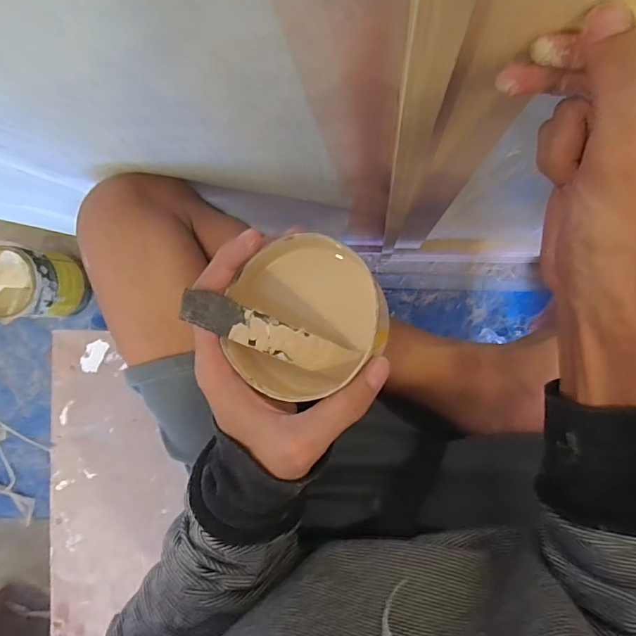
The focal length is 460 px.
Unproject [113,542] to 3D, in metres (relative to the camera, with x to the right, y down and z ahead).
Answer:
(-0.253, 0.277, 0.565)

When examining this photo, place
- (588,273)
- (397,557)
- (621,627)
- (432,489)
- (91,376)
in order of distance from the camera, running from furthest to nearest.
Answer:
(91,376)
(432,489)
(397,557)
(621,627)
(588,273)

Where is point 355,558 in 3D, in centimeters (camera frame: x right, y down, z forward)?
(2.5, 16.1, 31.0)

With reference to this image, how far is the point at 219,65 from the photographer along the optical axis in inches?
9.47

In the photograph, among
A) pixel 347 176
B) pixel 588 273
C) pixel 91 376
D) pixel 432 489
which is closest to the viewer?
pixel 588 273

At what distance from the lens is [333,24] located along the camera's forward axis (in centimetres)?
20.3

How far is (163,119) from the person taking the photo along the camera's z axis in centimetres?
31.3

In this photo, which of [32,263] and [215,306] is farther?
[32,263]

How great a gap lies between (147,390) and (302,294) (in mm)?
227

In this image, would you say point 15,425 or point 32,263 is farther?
point 15,425

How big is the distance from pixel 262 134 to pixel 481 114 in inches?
5.94

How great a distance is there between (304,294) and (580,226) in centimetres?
13.9

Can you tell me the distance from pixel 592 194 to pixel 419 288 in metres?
0.889

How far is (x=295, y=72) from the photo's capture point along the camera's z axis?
244 millimetres

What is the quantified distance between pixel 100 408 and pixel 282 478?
39.2 cm

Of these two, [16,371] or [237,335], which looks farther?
[16,371]

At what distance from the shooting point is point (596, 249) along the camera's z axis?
20.3cm

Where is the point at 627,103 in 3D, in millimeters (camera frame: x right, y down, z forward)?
(110, -77, 167)

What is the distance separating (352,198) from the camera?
0.550m

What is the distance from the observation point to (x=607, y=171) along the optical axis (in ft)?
0.602

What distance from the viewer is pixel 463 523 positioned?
37.3 centimetres

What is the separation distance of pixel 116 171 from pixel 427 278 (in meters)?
0.776

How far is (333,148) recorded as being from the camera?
370 mm
